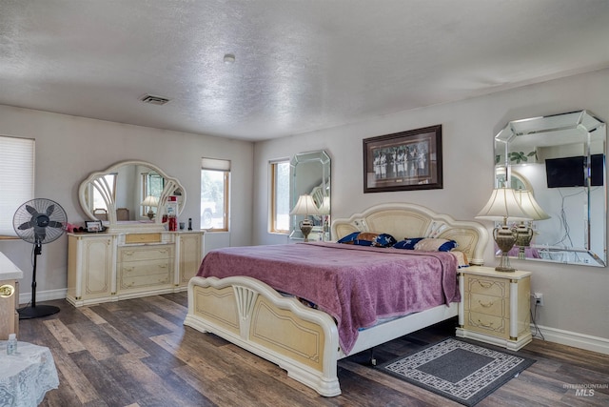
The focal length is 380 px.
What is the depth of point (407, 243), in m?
4.117
